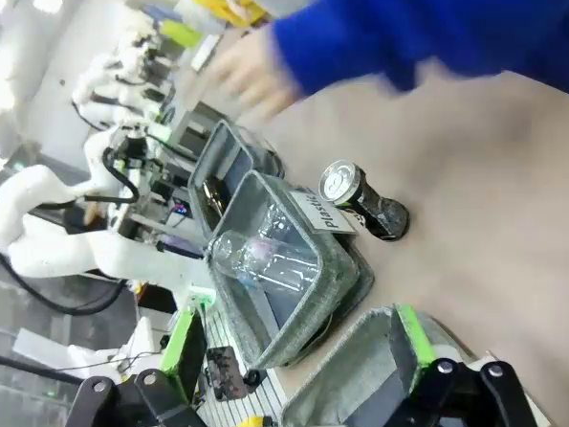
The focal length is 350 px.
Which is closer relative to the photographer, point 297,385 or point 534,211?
point 534,211

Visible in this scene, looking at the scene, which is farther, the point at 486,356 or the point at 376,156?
the point at 376,156

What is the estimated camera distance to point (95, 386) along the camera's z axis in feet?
0.277

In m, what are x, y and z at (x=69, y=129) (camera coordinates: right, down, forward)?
(-3.388, -1.347, 4.664)

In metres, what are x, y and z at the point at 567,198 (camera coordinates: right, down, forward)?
(0.309, -0.020, 0.291)

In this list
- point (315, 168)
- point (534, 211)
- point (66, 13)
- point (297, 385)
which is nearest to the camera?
point (534, 211)

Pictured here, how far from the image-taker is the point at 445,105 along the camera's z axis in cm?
46.7

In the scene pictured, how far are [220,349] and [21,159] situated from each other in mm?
5184

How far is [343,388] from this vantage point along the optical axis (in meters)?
0.413

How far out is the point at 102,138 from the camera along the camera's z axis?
101.6cm

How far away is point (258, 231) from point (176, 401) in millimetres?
604

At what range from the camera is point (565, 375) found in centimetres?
23.2

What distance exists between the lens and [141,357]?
1085mm

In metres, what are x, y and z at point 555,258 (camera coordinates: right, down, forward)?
(0.285, 0.044, 0.286)

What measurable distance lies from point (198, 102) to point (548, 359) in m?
2.338

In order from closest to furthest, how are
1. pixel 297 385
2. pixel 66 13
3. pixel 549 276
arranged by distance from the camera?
pixel 549 276 < pixel 297 385 < pixel 66 13

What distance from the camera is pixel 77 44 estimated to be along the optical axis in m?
4.249

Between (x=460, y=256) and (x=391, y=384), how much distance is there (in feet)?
0.580

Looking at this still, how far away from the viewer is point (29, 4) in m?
2.394

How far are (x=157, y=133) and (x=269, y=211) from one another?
6.725ft

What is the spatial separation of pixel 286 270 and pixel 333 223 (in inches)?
4.59

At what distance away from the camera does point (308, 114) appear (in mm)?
751

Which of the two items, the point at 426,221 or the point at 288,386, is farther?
the point at 288,386
